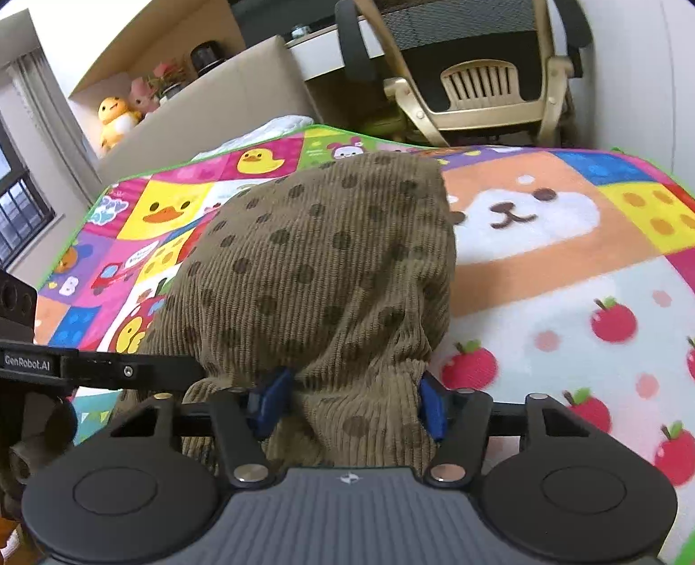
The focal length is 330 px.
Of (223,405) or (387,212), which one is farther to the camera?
(387,212)

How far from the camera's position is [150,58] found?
58.78 inches

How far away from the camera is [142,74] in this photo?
1579mm

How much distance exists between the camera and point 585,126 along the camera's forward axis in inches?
26.87

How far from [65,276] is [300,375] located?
2.112ft

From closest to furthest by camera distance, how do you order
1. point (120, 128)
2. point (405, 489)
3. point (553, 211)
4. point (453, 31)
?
point (405, 489) → point (553, 211) → point (453, 31) → point (120, 128)

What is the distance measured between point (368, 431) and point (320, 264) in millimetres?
67

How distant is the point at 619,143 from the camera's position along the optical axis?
0.523m

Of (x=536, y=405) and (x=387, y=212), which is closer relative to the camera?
(x=536, y=405)

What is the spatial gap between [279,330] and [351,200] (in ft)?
0.212

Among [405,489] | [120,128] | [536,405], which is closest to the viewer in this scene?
[405,489]

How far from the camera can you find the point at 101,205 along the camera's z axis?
2.018 ft

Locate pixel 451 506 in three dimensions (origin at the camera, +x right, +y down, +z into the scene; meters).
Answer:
(0.018, 0.038, 0.045)

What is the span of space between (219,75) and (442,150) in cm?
112.2

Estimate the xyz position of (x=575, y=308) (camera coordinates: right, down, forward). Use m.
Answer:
(0.127, 0.013, 0.154)

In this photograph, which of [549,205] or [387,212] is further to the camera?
[549,205]

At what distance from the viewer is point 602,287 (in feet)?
0.512

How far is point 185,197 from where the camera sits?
2.252ft

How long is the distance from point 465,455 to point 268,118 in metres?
1.324

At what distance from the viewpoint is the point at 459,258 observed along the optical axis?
0.219m

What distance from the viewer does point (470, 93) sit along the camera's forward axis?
0.679 meters

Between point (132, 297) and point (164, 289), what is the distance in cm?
8.7

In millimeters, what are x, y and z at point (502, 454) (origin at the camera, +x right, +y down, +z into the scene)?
(60, 66, 107)
